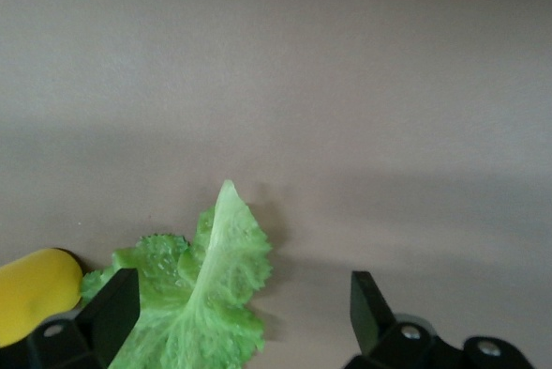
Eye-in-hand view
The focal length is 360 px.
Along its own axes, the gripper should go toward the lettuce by 3.7 cm left and 5.9 cm down.
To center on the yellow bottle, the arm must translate left.
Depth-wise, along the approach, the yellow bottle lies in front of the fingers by 3.2 cm.
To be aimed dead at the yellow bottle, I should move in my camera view down.
